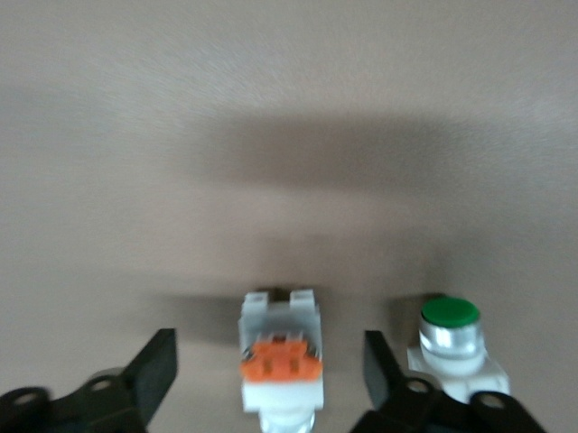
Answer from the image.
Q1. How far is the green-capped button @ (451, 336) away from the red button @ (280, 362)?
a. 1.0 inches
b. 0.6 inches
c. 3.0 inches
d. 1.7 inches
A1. c. 3.0 inches

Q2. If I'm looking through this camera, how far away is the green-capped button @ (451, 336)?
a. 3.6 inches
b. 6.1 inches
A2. b. 6.1 inches

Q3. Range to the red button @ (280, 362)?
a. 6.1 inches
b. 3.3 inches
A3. a. 6.1 inches

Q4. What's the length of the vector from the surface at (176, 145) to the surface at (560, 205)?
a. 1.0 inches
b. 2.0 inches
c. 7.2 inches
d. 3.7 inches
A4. c. 7.2 inches

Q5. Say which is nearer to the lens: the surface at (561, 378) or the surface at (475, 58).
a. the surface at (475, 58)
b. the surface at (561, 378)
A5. a. the surface at (475, 58)

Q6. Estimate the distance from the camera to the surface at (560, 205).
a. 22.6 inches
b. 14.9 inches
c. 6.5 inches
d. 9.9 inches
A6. c. 6.5 inches

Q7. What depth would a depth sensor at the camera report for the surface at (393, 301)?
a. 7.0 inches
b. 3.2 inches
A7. a. 7.0 inches

